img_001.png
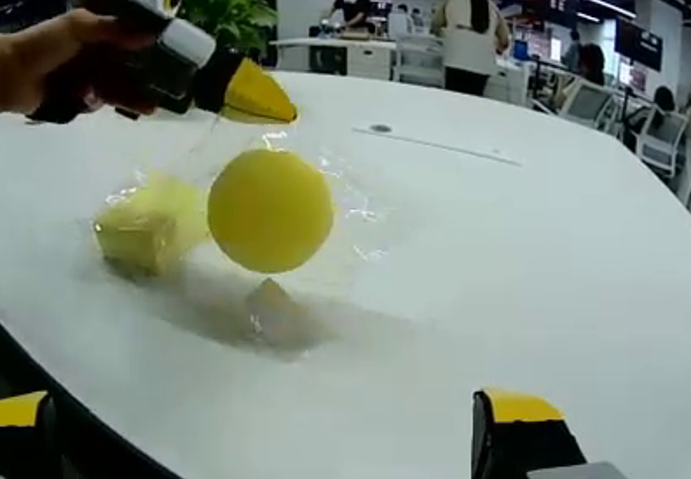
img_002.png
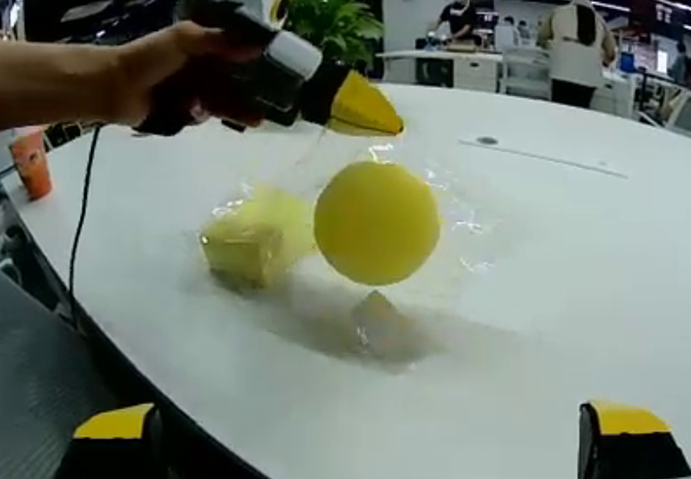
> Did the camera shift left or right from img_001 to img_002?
Left
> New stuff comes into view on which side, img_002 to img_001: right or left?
Right
